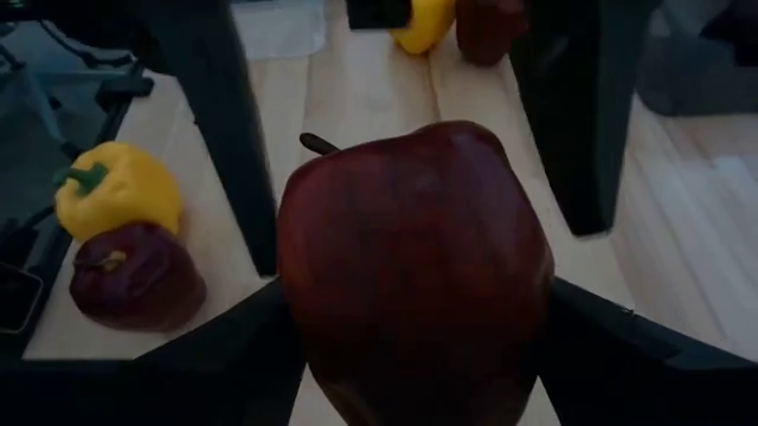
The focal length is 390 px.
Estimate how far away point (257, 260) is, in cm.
8.3
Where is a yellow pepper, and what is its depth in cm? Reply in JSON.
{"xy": [120, 189], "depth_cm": 25.9}
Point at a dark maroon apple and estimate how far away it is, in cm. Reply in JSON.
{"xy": [417, 258], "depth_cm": 7.2}
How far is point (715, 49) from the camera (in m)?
0.305
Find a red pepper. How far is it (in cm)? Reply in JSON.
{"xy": [137, 285], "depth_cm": 22.3}
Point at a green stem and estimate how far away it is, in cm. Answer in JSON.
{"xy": [90, 176], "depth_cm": 26.4}
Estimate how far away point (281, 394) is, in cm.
8.0
